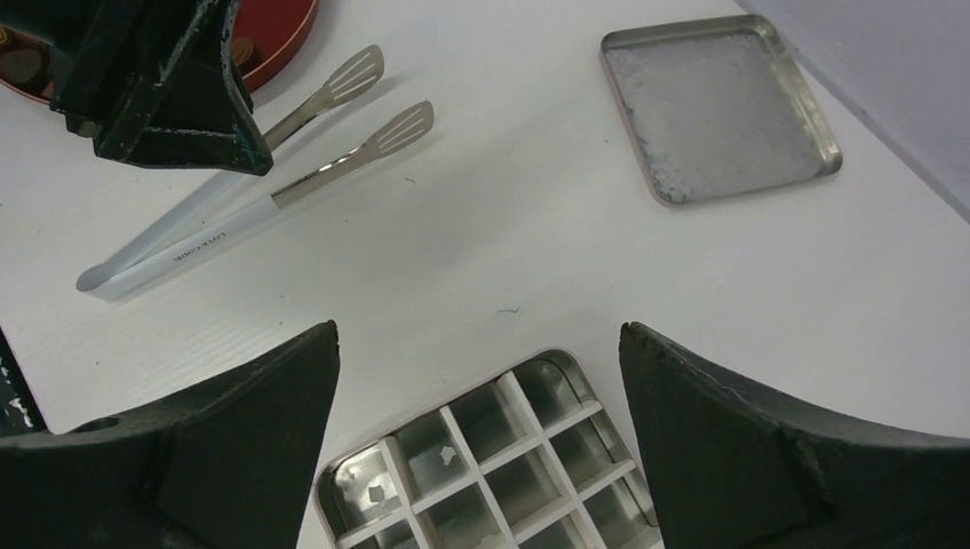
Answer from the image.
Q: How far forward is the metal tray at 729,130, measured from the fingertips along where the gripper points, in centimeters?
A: 30.9 centimeters
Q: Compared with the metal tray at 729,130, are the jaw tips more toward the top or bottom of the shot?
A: bottom
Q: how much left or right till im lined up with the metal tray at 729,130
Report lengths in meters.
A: right: 0.229 meters
